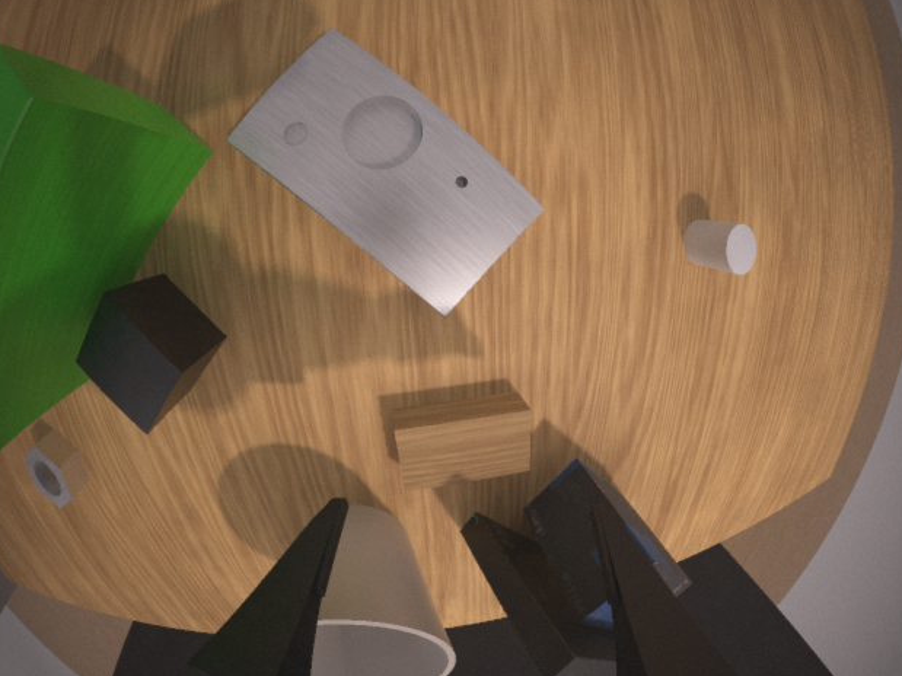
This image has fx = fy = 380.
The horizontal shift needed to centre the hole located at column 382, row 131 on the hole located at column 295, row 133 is 3 centimeters.
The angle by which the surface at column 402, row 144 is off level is 0 deg.
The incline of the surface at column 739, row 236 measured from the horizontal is 1 deg.
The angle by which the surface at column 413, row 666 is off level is 80 deg.
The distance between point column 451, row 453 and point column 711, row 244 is 15 centimeters.
